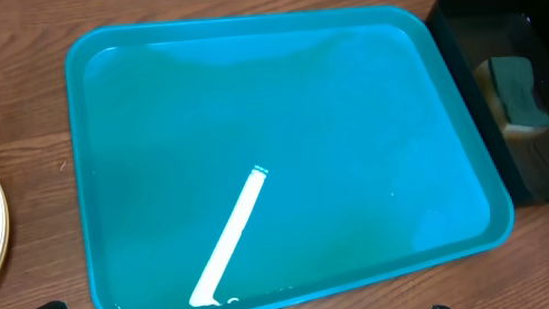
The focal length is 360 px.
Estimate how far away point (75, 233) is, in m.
0.308
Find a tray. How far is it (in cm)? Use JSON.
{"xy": [548, 158], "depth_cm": 41.2}
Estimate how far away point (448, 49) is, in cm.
41.3
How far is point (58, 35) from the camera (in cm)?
37.2
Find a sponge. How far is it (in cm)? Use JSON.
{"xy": [514, 91], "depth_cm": 40.5}
